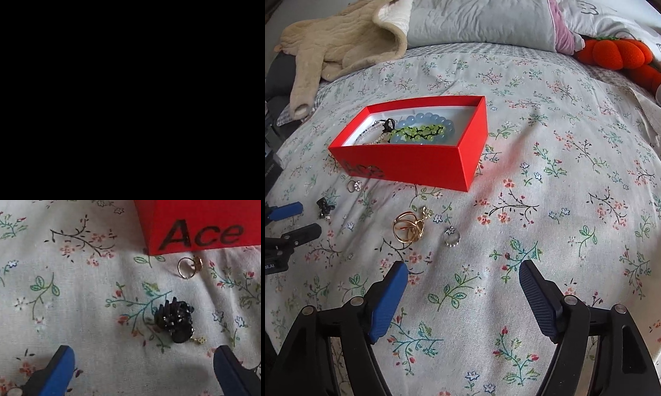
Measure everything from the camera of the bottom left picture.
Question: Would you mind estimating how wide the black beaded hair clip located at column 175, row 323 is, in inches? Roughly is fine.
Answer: About 1 inch across.

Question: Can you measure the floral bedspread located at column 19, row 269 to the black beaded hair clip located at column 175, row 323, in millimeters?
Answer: About 117 millimeters.

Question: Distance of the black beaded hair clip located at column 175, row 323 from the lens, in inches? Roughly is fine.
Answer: Maybe 5 inches.

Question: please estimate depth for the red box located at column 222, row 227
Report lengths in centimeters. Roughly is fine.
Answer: Its depth is about 15 centimeters.

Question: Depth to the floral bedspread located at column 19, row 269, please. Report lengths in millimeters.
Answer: Estimated at 140 millimeters.

